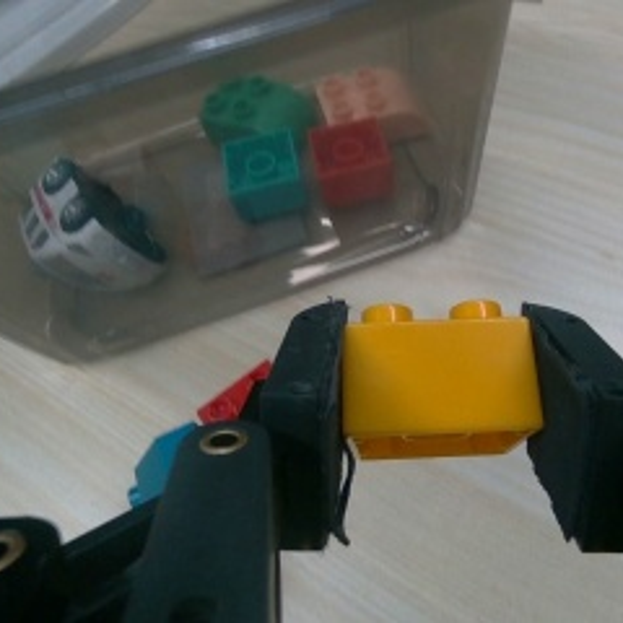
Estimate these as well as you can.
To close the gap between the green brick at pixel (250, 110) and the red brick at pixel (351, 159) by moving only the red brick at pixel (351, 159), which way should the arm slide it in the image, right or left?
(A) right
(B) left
(B) left
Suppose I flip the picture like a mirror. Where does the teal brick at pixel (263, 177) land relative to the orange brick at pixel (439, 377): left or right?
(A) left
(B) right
(B) right
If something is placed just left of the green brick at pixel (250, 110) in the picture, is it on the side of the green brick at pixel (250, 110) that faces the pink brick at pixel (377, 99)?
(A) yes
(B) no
(B) no
